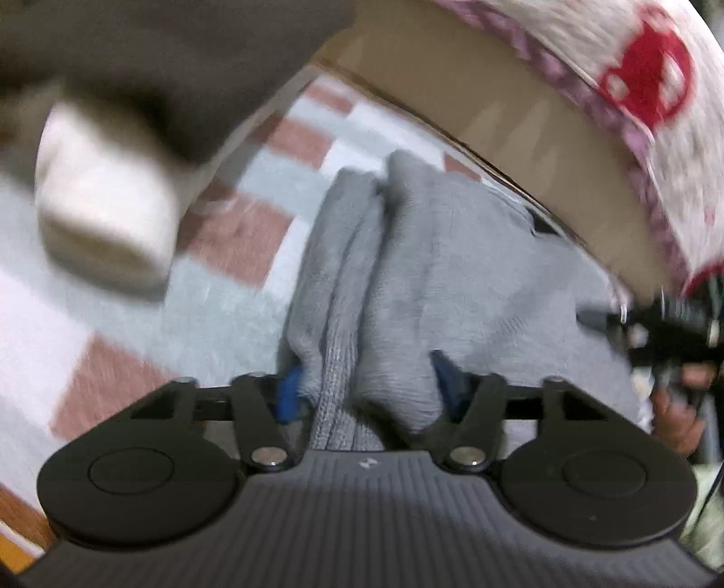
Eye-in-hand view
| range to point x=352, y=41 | 43.3 centimetres. |
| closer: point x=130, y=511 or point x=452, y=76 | Point x=130, y=511. |
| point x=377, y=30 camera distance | 41.5 centimetres. |
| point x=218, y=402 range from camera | 8.5 centimetres. |
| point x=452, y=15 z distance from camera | 37.1 centimetres. |
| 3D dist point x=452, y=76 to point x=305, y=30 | 31.4 centimetres. |
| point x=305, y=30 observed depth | 22.2 centimetres. |
